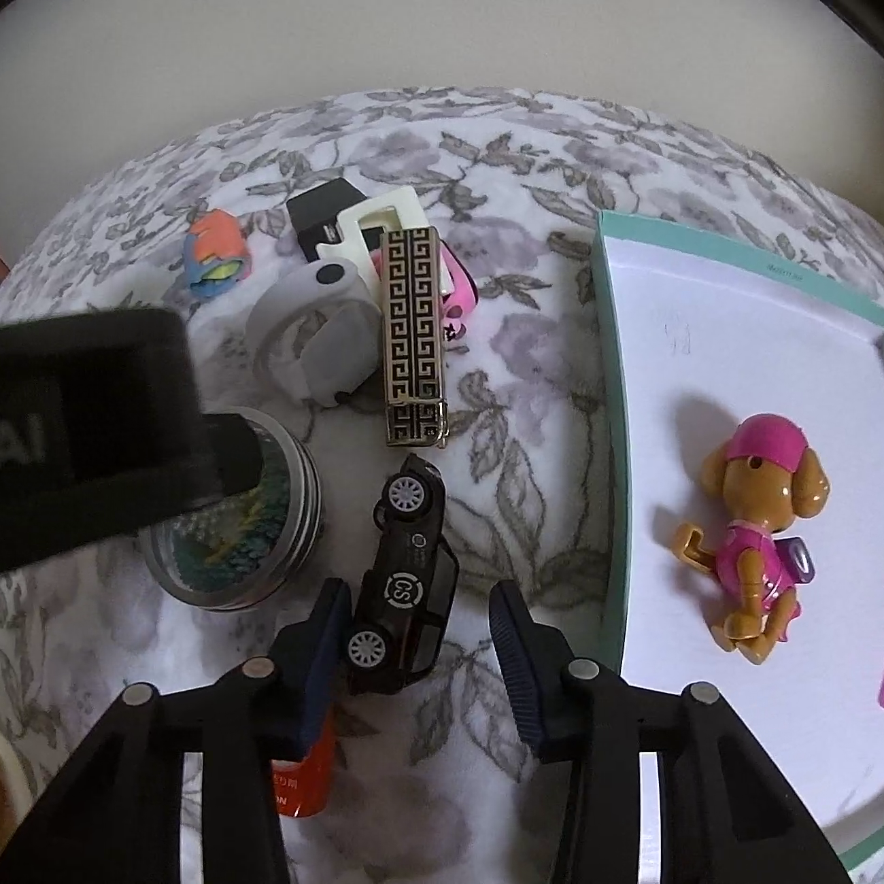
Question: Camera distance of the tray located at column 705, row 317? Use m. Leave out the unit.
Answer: 0.152

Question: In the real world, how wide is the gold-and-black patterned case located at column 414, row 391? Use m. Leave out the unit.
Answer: 0.020

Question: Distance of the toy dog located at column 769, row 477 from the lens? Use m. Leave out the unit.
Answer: 0.095

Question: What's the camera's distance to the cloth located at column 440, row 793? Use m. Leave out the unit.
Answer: 0.111

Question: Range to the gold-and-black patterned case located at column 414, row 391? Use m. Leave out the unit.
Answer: 0.140

